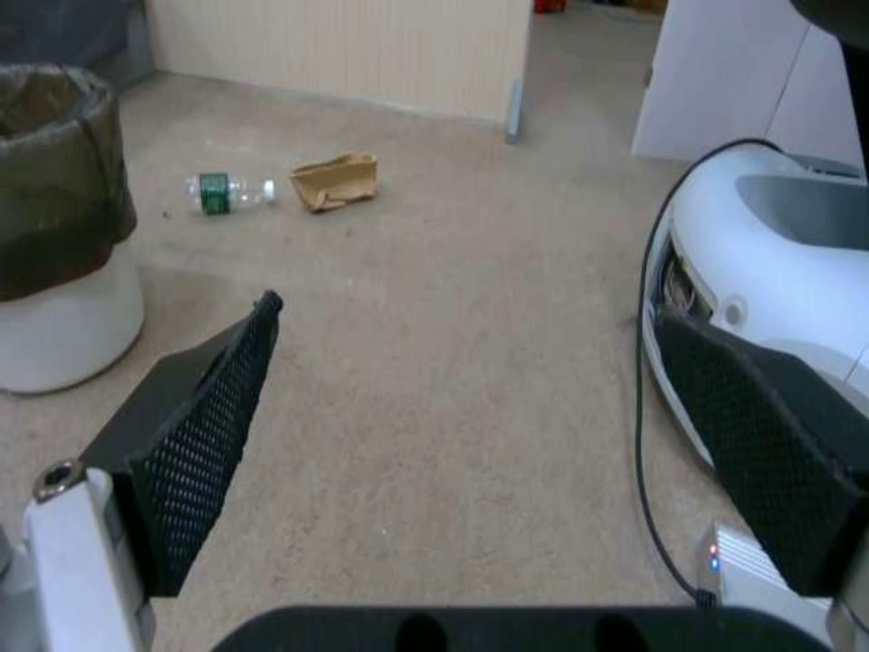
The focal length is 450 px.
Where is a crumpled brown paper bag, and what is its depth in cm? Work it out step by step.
Location: (336, 182)
Endpoints: (297, 193), (377, 171)
Size in pixels = sqrt((377 - 297)^2 + (193 - 171)^2) = 83 px
True size: about 18.5 cm
Distance from the camera = focal length * true size / size in pixels = 450 * 18.5 / 83 = 100.3 cm
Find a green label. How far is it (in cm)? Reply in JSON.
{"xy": [225, 193], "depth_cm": 91.1}
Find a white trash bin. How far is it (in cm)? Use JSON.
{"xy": [59, 234], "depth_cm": 50.9}
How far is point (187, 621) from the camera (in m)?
0.42
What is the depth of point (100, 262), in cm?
55.7
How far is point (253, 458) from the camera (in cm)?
54.8
